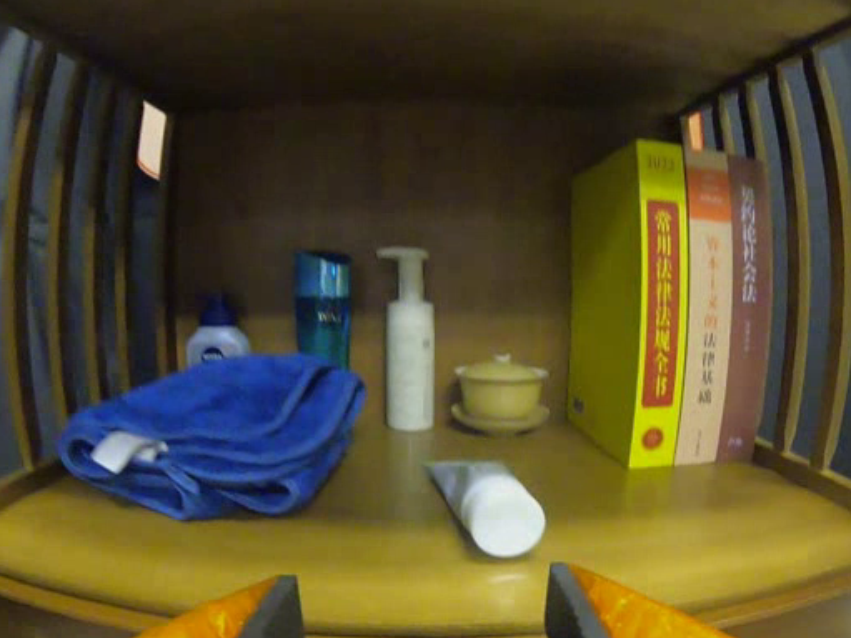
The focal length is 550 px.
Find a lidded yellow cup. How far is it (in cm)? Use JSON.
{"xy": [502, 388], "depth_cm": 47.0}
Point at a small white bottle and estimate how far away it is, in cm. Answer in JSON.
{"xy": [217, 332], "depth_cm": 49.4}
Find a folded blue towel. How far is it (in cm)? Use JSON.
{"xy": [217, 435], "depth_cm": 30.1}
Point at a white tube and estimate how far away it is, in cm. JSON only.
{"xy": [487, 505], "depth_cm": 25.9}
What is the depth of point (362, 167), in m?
0.51
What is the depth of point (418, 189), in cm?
51.5
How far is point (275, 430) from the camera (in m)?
0.32
